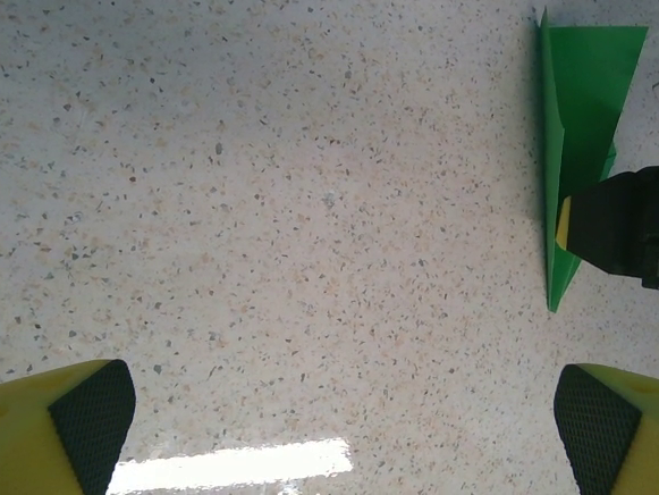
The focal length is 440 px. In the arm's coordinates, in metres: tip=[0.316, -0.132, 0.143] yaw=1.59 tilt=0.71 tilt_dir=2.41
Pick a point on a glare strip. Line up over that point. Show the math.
Glare strip: pixel (229, 467)
Going straight down, the gripper lands at: (202, 301)
Offset right in the picture ~ 0.013 m
Offset up in the picture ~ -0.082 m
Picture right, in the arm's axes = (cos(yaw), sin(yaw)) = (cos(1.59), sin(1.59)) = (-0.019, 1.000)
Picture up, in the arm's axes = (-sin(yaw), cos(yaw)) = (-1.000, -0.019)
Move = offset right * picture right + offset up * picture up = 0.013 * (-0.019, 1.000) + (-0.082) * (-1.000, -0.019) = (0.082, 0.015) m
New position = tip + move = (0.316, -0.132) + (0.082, 0.015) = (0.398, -0.117) m
Length of the move = sqrt(0.082**2 + 0.015**2) = 0.083 m
Lined up before moving (within 0.02 m)? 0.083 >= 0.02, so no
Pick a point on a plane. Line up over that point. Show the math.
Plane: pixel (581, 120)
Going straight down, the gripper lands at: (202, 301)
Offset right in the picture ~ 0.257 m
Offset up in the picture ~ 0.112 m
Picture right, in the arm's axes = (cos(yaw), sin(yaw)) = (cos(1.59), sin(1.59)) = (-0.019, 1.000)
Picture up, in the arm's axes = (-sin(yaw), cos(yaw)) = (-1.000, -0.019)
Move = offset right * picture right + offset up * picture up = 0.257 * (-0.019, 1.000) + 0.112 * (-1.000, -0.019) = (-0.117, 0.255) m
New position = tip + move = (0.316, -0.132) + (-0.117, 0.255) = (0.199, 0.123) m
Length of the move = sqrt((-0.117)**2 + 0.255**2) = 0.281 m
Lined up before moving (within 0.02 m)? 0.281 >= 0.02, so no
